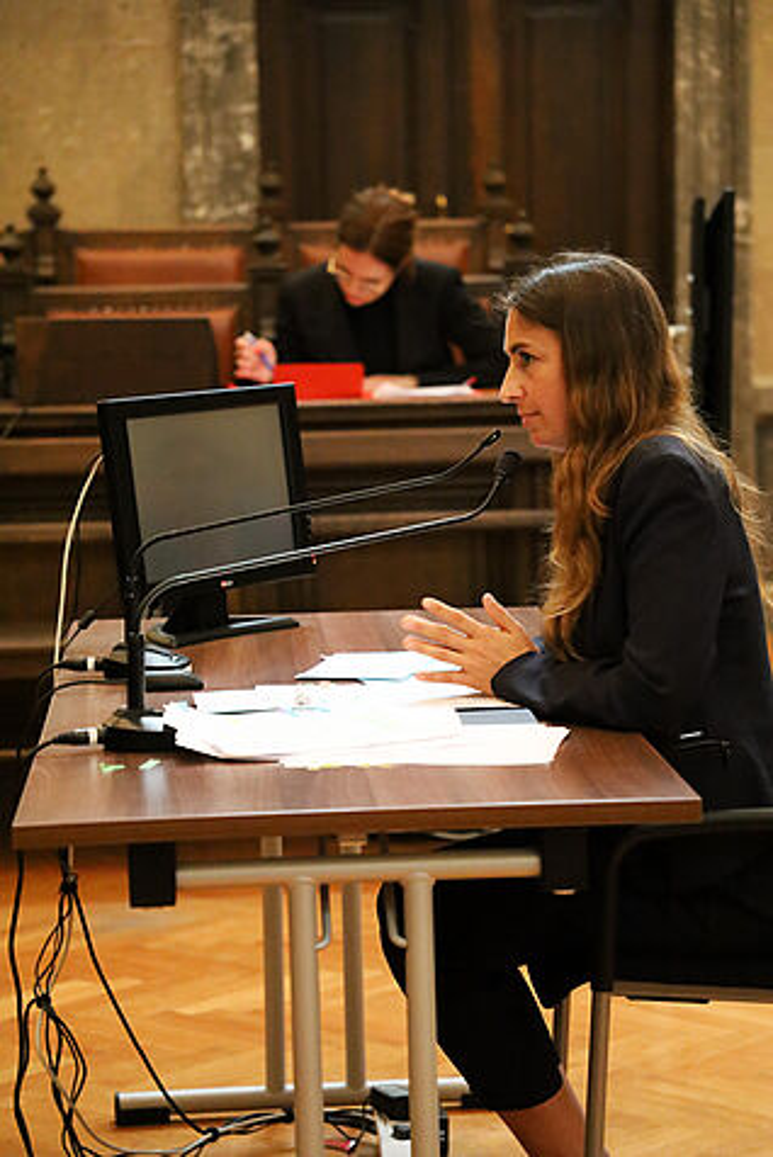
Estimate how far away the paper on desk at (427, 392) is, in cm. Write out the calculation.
Endpoints: (366, 390), (475, 390)
True span: about 30.8 cm
Span in pixels = 475 - 366 = 109 px
Focal length: about 3810 px
Distance = focal length * true span / span in pixels = 3810 * 30.8 / 109 = 1076.6 cm
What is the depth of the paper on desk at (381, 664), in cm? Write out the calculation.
Endpoints: (300, 672), (448, 667)
True span: about 23.4 cm
Span in pixels = sqrt((448 - 300)^2 + (672 - 667)^2) = 148 px
Distance = focal length * true span / span in pixels = 3810 * 23.4 / 148 = 602.4 cm
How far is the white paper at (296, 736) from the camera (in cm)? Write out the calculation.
Endpoints: (169, 725), (459, 727)
True span: about 38.3 cm
Span in pixels = sqrt((459 - 169)^2 + (727 - 725)^2) = 290 px
Distance = focal length * true span / span in pixels = 3810 * 38.3 / 290 = 503.2 cm
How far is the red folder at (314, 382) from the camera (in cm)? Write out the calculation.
Endpoints: (273, 381), (363, 380)
True span: about 25.2 cm
Span in pixels = sqrt((363 - 273)^2 + (381 - 380)^2) = 90 px
Distance = focal length * true span / span in pixels = 3810 * 25.2 / 90 = 1066.8 cm
